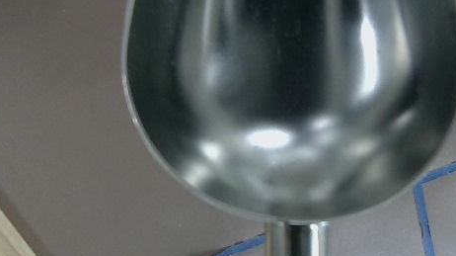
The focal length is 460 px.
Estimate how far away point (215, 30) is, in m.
0.14
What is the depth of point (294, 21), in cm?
13.6
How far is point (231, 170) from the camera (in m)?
0.12
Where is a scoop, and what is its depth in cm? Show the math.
Pixel: (295, 56)
Edge pixels: (137, 125), (448, 125)
Apparent size = 448 - 137 = 311 px
Actual size ≈ 8.8 cm
Distance = focal length * actual size / apparent size = 460 * 8.8 / 311 = 13.0 cm
